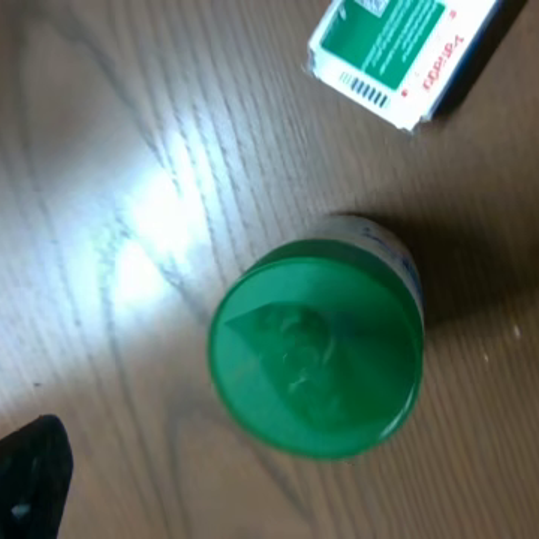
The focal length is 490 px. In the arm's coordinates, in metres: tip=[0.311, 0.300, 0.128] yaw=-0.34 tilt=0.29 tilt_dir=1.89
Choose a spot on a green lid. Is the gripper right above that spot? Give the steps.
Green lid: pixel (315, 328)
Spot straight below the gripper: (332, 357)
Gap right in the image ~ -0.005 m
Gap up in the image ~ 0.008 m
Image right, in the arm's axes = (cos(yaw), sin(yaw)) = (cos(-0.34), sin(-0.34)) = (0.943, -0.333)
Image up, in the arm's axes = (-sin(yaw), cos(yaw)) = (0.333, 0.943)
Move = gap right * image right + gap up * image up = -0.005 * (0.943, -0.333) + 0.008 * (0.333, 0.943) = (-0.002, 0.009) m
New position = tip + move = (0.311, 0.300) + (-0.002, 0.009) = (0.309, 0.309) m
Distance to move = sqrt((-0.002)**2 + 0.009**2) = 0.009 m
Lined up (within 0.02 m)? 0.009 < 0.02, so yes
